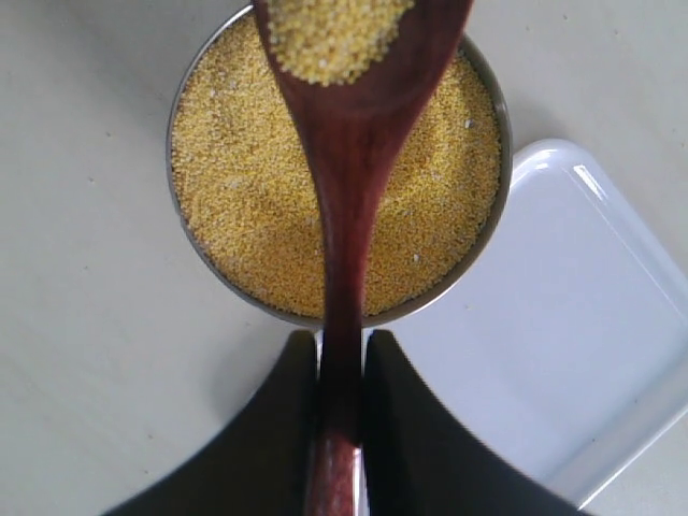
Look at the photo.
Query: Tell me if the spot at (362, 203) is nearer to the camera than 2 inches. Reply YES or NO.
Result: NO.
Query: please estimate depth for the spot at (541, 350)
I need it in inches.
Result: 12.9 inches.
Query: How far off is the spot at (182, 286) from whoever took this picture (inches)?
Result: 11.8 inches.
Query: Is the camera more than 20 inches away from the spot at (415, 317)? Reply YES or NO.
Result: NO.
